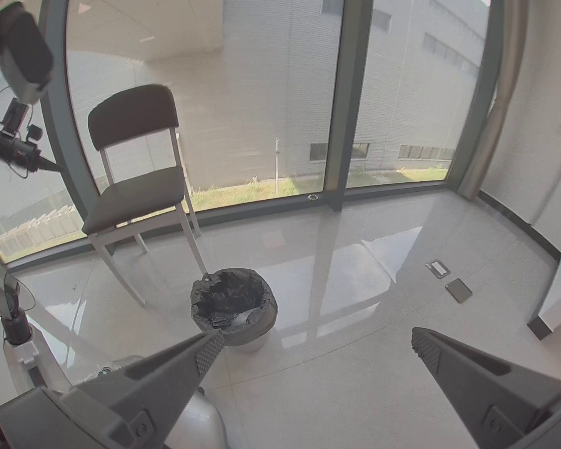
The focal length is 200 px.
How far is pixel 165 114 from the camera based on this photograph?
2.451 feet

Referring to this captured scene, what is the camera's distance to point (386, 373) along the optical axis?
520 mm

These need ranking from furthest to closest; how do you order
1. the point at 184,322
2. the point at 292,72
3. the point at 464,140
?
the point at 464,140 → the point at 292,72 → the point at 184,322

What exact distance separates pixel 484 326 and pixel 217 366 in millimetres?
1177

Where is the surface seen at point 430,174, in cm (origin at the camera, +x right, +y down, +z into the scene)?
(146.3, -51.7, 159.0)

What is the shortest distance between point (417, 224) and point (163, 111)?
1.586 m

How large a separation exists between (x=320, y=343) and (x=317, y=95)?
1229mm

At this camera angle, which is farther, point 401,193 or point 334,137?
point 401,193

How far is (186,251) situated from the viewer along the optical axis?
1050 mm

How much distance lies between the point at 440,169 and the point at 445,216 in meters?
0.674

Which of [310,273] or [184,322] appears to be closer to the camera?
[184,322]

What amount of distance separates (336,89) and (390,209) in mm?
903

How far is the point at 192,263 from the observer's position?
98.2 centimetres

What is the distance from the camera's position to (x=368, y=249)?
1.016 meters

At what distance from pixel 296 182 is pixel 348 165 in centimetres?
36.3

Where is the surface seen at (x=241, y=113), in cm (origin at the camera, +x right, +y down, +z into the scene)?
(-22.2, -58.4, 98.4)

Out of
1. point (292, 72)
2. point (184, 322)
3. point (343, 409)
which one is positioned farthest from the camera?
point (292, 72)

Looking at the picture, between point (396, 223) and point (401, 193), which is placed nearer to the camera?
point (396, 223)

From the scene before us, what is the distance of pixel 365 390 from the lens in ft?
1.609

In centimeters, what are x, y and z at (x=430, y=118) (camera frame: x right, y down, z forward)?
(118.4, -89.7, 121.9)

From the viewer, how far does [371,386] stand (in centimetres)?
49.6

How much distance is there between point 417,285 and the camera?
0.799m

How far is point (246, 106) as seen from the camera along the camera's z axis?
3.177 ft
